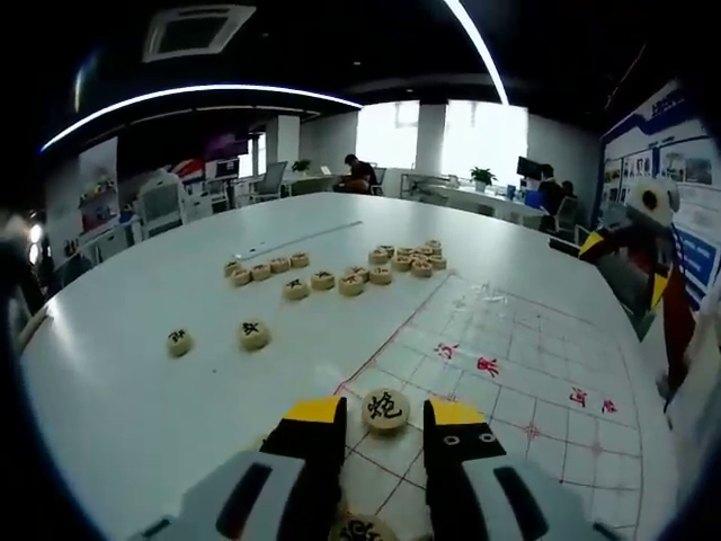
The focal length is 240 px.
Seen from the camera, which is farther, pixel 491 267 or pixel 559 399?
pixel 491 267

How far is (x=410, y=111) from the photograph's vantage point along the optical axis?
158.78 inches

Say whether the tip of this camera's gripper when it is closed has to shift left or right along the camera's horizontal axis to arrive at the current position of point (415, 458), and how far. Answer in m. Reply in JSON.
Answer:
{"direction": "right", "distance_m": 0.022}

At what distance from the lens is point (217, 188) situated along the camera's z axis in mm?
3546

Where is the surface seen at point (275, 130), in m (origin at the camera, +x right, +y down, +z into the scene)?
(-2.638, -4.163, 4.665)

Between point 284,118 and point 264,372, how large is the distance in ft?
22.229

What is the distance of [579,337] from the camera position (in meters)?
0.185

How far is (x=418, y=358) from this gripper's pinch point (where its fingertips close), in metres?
0.056

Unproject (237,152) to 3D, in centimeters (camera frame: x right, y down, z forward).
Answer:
(-174.6, -172.5, 219.4)

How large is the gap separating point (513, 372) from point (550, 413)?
46 mm

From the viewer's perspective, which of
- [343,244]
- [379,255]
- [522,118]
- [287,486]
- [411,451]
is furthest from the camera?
[522,118]

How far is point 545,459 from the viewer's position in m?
0.087

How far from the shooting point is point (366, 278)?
0.272m

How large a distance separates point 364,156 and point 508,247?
555.0cm

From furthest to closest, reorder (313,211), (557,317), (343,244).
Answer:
(313,211), (343,244), (557,317)

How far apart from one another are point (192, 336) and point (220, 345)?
0.040m

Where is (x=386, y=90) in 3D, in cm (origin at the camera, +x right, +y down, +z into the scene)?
(19.5, -426.3, 370.2)

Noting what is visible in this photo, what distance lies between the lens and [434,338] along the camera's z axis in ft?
0.626

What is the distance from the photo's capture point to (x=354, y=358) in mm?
168

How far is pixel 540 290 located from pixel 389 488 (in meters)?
0.309

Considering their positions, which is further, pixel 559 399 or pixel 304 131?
pixel 304 131

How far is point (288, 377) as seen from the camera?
0.148m

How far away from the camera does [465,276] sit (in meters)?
0.299

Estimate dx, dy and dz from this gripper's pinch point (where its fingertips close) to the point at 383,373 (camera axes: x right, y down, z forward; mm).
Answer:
(7, 6, 32)

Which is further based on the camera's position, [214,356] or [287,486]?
[214,356]

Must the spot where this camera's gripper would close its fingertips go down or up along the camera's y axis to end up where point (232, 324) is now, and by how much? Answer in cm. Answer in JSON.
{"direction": "up", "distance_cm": 2.0}

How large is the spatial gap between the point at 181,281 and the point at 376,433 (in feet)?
1.081
